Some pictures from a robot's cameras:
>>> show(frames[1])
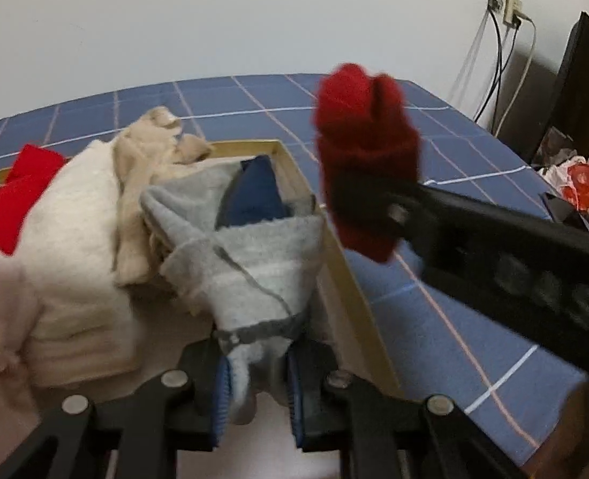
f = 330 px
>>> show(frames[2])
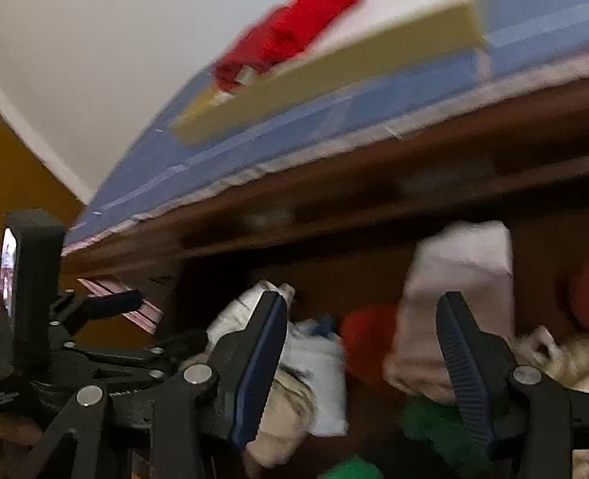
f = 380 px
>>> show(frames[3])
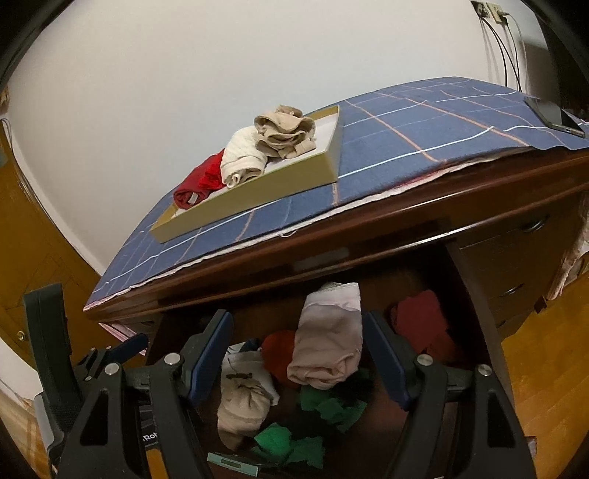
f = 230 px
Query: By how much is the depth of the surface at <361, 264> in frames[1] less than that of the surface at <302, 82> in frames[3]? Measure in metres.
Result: 0.296
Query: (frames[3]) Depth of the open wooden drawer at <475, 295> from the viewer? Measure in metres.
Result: 0.140
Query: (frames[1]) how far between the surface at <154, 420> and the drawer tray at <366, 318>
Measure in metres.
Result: 0.147
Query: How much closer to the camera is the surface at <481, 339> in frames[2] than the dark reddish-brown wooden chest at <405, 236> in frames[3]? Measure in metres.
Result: 0.072
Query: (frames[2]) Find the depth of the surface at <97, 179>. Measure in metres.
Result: 1.429
